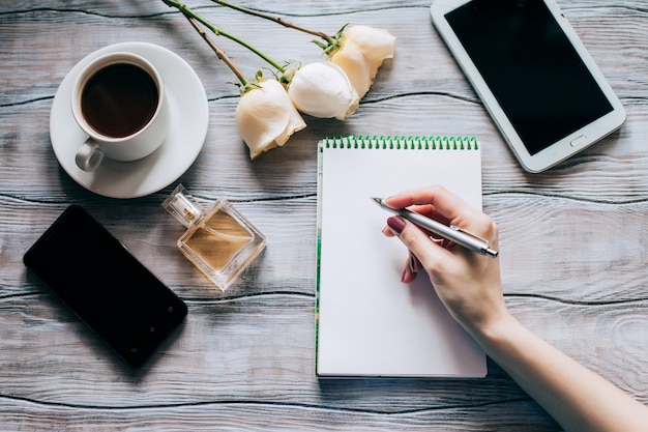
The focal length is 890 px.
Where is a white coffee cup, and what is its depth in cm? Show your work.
Pixel: (119, 109)
Opposite edges: (112, 159), (127, 53)
Size in the image = √((127 - 112)² + (159 - 53)²) = 107 px
Actual size ≈ 9.1 cm
Distance from the camera = focal length × actual size / size in the image = 890 × 9.1 / 107 = 75.7 cm
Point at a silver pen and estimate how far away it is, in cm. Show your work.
Pixel: (442, 230)
Opposite edges: (372, 199), (497, 253)
Size in the image = √((497 - 372)² + (253 - 199)²) = 136 px
Actual size ≈ 11.1 cm
Distance from the camera = focal length × actual size / size in the image = 890 × 11.1 / 136 = 72.6 cm
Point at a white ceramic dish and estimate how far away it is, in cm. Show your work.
Pixel: (159, 159)
Opposite edges: (64, 169), (203, 92)
Size in the image = √((203 - 64)² + (169 - 92)²) = 159 px
Actual size ≈ 14.0 cm
Distance from the camera = focal length × actual size / size in the image = 890 × 14.0 / 159 = 78.4 cm
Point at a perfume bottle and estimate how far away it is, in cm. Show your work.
Pixel: (214, 237)
Opposite edges: (171, 193), (245, 267)
Size in the image = √((245 - 171)² + (267 - 193)²) = 105 px
Actual size ≈ 9.4 cm
Distance from the camera = focal length × actual size / size in the image = 890 × 9.4 / 105 = 79.7 cm
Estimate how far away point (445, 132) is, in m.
0.821
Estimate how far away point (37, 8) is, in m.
0.832
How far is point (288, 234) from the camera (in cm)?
80.8
